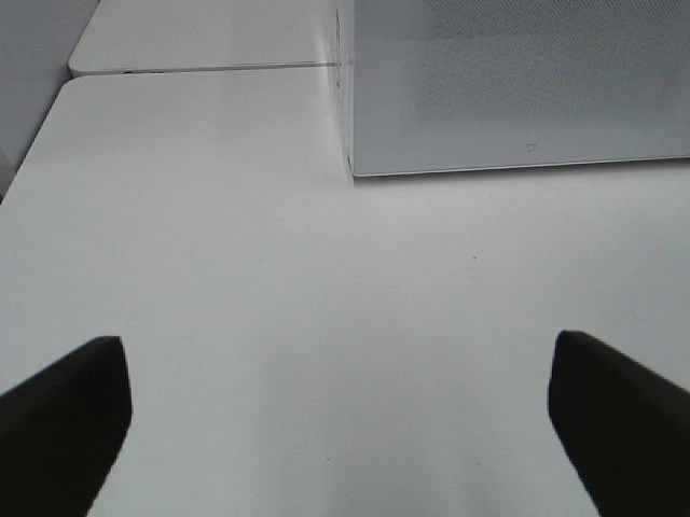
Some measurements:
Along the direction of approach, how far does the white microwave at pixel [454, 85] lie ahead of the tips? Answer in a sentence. The forward distance from the fingertips along the approach axis to the white microwave is 36.4 cm.
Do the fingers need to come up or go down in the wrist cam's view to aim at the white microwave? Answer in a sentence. In this camera frame, the fingers aim at the white microwave once they move up.
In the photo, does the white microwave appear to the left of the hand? No
